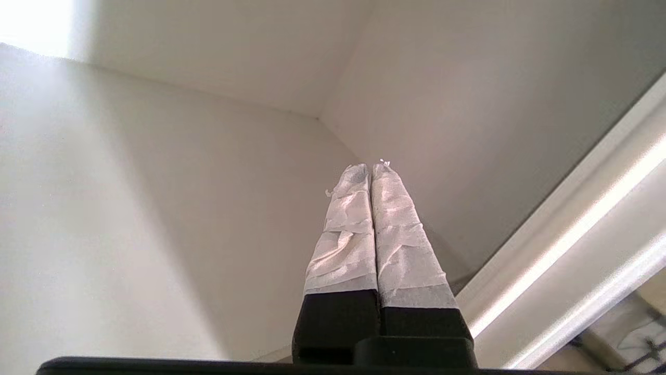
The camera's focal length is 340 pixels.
camera distance the wardrobe located at [208, 157] minus the spot at [107, 229] = 16.1 cm.
the spot at [17, 192] camera range = 28.1 cm.
range to the spot at [337, 43] = 67.5 cm.
the spot at [64, 147] distance from lens = 34.8 cm.
depth of the spot at [458, 29] = 54.6 cm.
